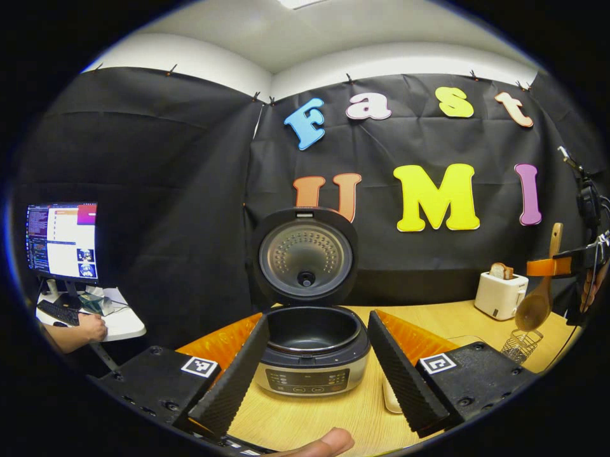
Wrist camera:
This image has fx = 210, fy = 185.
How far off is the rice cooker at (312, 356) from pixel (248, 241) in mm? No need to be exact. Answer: ~835 millimetres
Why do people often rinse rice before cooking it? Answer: Rinsing washes away loose surface starch, which helps keep the grains from clumping.
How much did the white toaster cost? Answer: The photo doesn't show a price, so I can't tell what the toaster cost.
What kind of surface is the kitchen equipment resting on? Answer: It is resting on a light, wood-look tabletop.
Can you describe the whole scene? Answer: An open rice cooker sits on a light wooden table between the two jaws of a gripper, with a white toaster and a wooden spoon off to the right. Black fabric hangs behind the table, decorated with large colorful letters. On the left, someone's hand rests near a keyboard in front of a lit monitor.
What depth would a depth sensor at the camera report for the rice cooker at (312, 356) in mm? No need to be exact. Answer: ~224 millimetres
